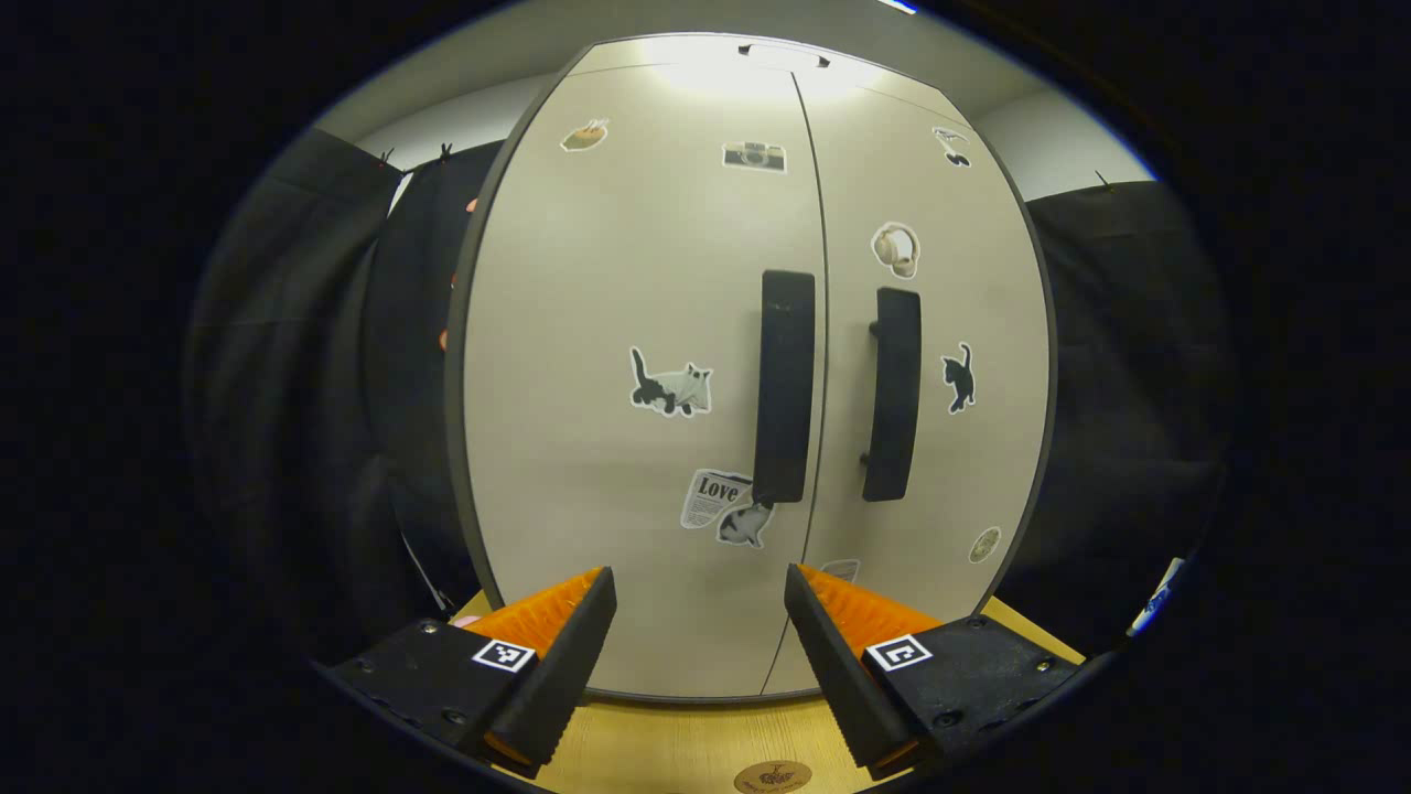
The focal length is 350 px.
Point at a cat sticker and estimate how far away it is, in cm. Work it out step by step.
Location: (674, 393)
Endpoints: (634, 376), (710, 399)
Size in pixels = √((710 - 634)² + (399 - 376)²) = 79 px
Physical size ≈ 5.1 cm
Distance from the camera = focal length × physical size / size in pixels = 350 × 5.1 / 79 = 22.6 cm
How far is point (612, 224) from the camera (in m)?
0.21
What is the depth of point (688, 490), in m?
0.23
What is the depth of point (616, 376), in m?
0.22
